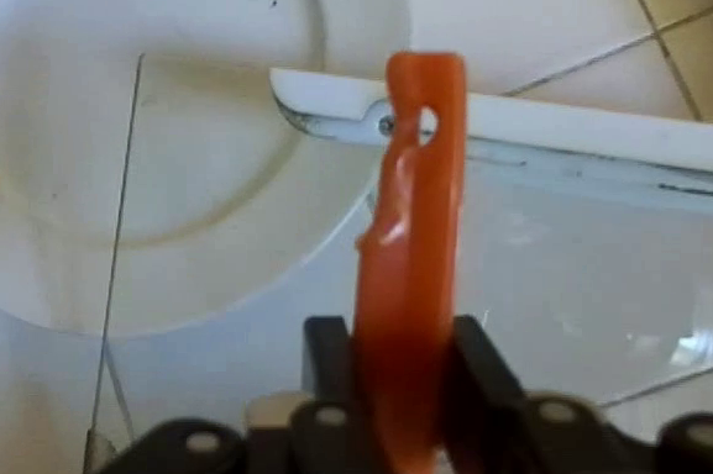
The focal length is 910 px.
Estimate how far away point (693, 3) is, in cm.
31.0
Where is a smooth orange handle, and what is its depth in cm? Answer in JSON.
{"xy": [409, 246], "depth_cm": 16.1}
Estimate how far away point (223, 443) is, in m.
0.12
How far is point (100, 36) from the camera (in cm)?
35.7
